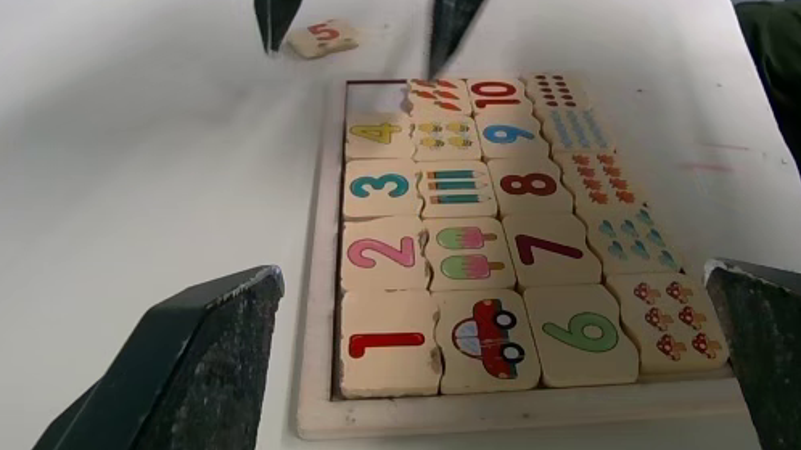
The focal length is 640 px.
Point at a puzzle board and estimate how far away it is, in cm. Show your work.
Location: (497, 285)
Opposite edges: (311, 261), (673, 245)
Size in pixels = sqrt((673 - 311)^2 + (261 - 245)^2) = 362 px
Physical size: about 12.3 cm
Distance = focal length * physical size / size in pixels = 640 * 12.3 / 362 = 21.7 cm
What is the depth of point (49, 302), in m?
0.188
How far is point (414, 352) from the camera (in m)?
0.175
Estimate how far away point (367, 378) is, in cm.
16.7
